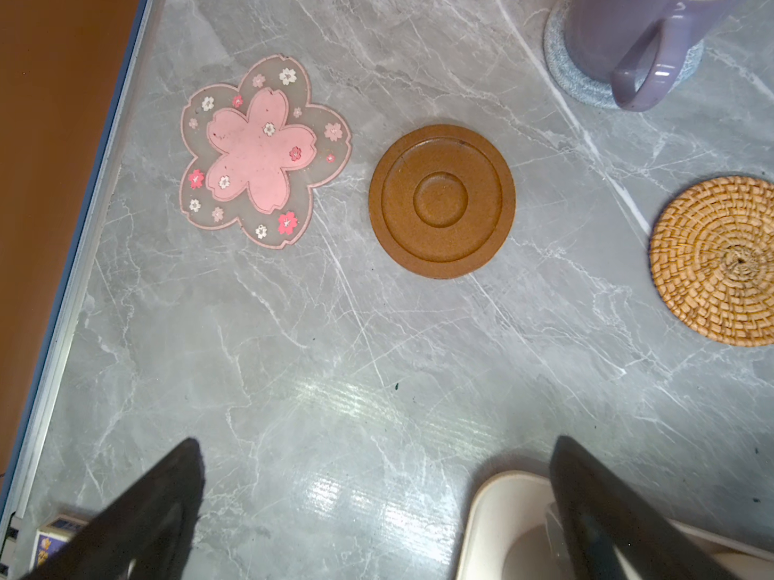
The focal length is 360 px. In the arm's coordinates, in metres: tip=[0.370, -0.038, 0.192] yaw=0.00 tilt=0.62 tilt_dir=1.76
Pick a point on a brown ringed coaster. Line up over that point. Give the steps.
Brown ringed coaster: at (441, 201)
Spot straight below the gripper: (404, 362)
Offset right in the picture ≈ 0.030 m
Offset up in the picture ≈ 0.113 m
Picture right, in the arm's axes = (cos(yaw), sin(yaw)) = (cos(0.00), sin(0.00)) = (1.000, 0.000)
Picture up, in the arm's axes = (-sin(yaw), cos(yaw)) = (0.000, 1.000)
Move = offset right × picture right + offset up × picture up = 0.030 × (1.000, 0.000) + 0.113 × (0.000, 1.000) = (0.030, 0.113) m
Target = tip + move = (0.370, -0.038) + (0.030, 0.113) = (0.400, 0.075) m
Distance to move = √(0.030² + 0.113²) = 0.117 m
Already lined up (within 0.02 m)? 0.117 ≥ 0.02, so no
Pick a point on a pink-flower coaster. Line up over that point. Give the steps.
Pink-flower coaster: at (263, 152)
Spot straight below the gripper: (404, 362)
Offset right in the picture ≈ -0.116 m
Offset up in the picture ≈ 0.160 m
Picture right, in the arm's axes = (cos(yaw), sin(yaw)) = (cos(0.00), sin(0.00)) = (1.000, 0.000)
Picture up, in the arm's axes = (-sin(yaw), cos(yaw)) = (0.000, 1.000)
Move = offset right × picture right + offset up × picture up = -0.116 × (1.000, 0.000) + 0.160 × (0.000, 1.000) = (-0.116, 0.160) m
Target = tip + move = (0.370, -0.038) + (-0.116, 0.160) = (0.254, 0.122) m
Distance to move = √((-0.116)² + 0.160²) = 0.198 m
Already lined up (within 0.02 m)? 0.198 ≥ 0.02, so no
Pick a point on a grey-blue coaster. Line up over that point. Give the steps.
Grey-blue coaster: at (577, 79)
Spot straight below the gripper: (404, 362)
Offset right in the picture ≈ 0.133 m
Offset up in the picture ≈ 0.196 m
Picture right, in the arm's axes = (cos(yaw), sin(yaw)) = (cos(0.00), sin(0.00)) = (1.000, 0.000)
Picture up, in the arm's axes = (-sin(yaw), cos(yaw)) = (0.000, 1.000)
Move = offset right × picture right + offset up × picture up = 0.133 × (1.000, 0.000) + 0.196 × (0.000, 1.000) = (0.133, 0.196) m
Target = tip + move = (0.370, -0.038) + (0.133, 0.196) = (0.503, 0.158) m
Distance to move = √(0.133² + 0.196²) = 0.237 m
Already lined up (within 0.02 m)? 0.237 ≥ 0.02, so no
